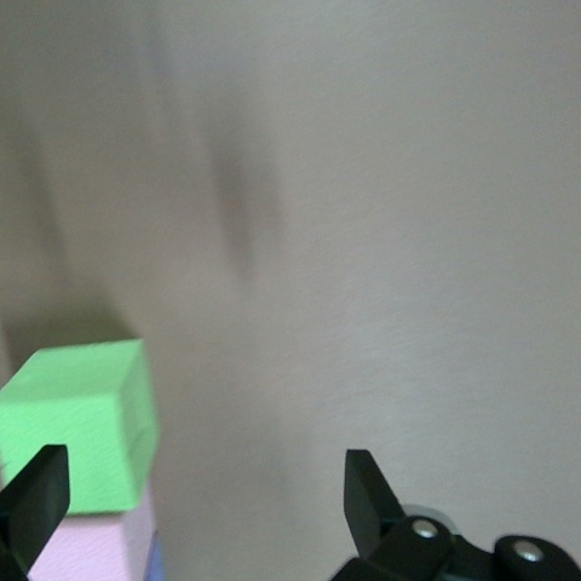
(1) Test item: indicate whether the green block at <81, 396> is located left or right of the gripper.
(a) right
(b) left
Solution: b
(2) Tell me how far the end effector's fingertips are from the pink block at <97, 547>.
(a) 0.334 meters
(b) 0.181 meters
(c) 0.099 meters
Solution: c
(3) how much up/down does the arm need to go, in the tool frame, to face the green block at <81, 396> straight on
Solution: Up by 0.015 meters.
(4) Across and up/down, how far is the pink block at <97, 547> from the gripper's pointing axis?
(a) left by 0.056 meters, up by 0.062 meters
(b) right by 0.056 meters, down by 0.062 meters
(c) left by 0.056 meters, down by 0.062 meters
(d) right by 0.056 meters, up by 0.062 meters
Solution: c
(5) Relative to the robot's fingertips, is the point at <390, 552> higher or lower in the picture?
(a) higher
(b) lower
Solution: b
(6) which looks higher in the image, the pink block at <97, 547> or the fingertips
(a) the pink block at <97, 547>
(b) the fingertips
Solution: b
